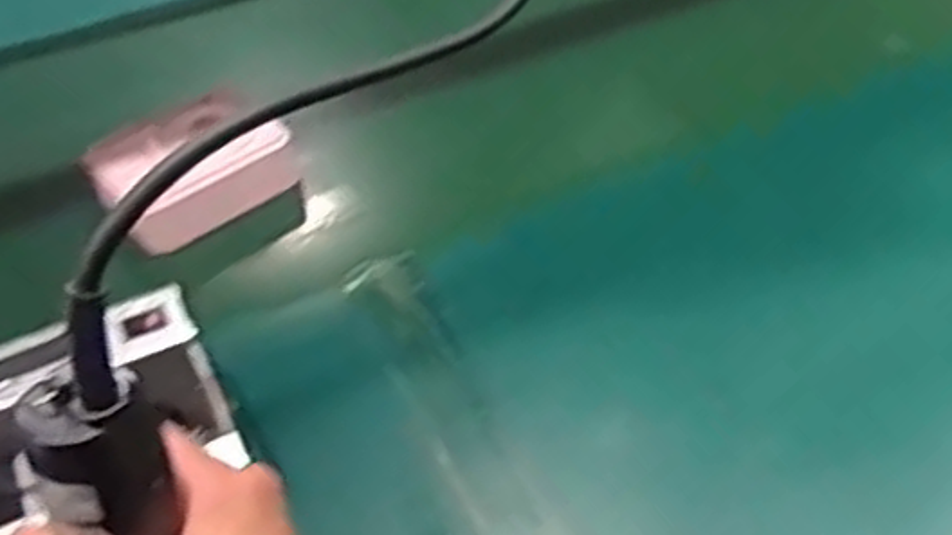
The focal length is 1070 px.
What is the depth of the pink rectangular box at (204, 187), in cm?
80.4
